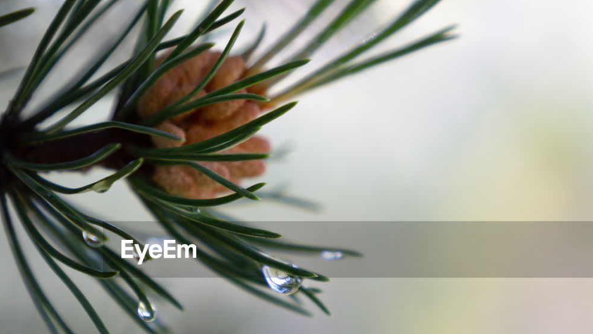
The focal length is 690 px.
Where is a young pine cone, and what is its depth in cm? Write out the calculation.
Position in the image: (203, 124)
Edge pixels: (198, 55), (208, 196)
Span in pixels = sqrt((208 - 198)^2 + (196 - 55)^2) = 141 px
Real span ≈ 1.8 cm
Depth = focal length * real span / span in pixels = 690 * 1.8 / 141 = 8.8 cm
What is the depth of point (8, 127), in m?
0.089
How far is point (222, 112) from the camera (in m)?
0.085
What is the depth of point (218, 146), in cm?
7.7
